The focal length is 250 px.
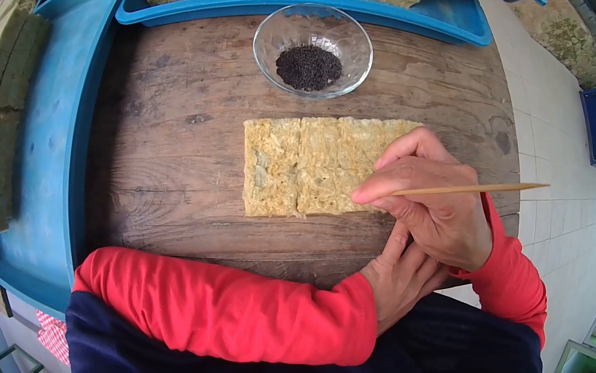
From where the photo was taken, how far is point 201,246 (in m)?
0.20

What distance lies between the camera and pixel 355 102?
216 millimetres

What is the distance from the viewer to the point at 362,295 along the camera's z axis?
0.525 ft

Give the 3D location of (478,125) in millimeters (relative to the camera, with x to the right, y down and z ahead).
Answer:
(207, -74, 227)

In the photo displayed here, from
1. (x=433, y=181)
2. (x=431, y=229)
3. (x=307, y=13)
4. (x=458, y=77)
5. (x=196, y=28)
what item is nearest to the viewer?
(x=433, y=181)

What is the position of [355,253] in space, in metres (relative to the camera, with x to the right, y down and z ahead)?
(0.050, 0.058, 0.208)

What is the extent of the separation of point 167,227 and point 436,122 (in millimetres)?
277

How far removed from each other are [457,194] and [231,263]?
177 millimetres

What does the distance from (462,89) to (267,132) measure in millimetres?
227

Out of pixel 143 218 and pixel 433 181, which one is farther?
pixel 143 218

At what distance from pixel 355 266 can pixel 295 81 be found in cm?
16.9

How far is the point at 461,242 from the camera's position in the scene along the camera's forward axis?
13.4 cm

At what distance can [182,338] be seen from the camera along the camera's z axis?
128mm

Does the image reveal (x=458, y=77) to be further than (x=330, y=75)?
Yes

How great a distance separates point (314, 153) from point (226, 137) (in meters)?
0.08

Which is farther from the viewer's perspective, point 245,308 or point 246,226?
point 246,226

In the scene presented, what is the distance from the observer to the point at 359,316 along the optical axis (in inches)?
5.94

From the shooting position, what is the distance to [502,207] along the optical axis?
0.23 metres

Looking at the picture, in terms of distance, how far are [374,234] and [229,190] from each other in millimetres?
131

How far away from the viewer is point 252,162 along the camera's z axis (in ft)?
0.60

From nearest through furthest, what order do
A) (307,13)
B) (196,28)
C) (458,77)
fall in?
(307,13), (196,28), (458,77)

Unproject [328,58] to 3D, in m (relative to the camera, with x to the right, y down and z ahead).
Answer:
(0.026, -0.117, 0.204)

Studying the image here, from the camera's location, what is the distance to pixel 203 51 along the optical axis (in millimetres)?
204
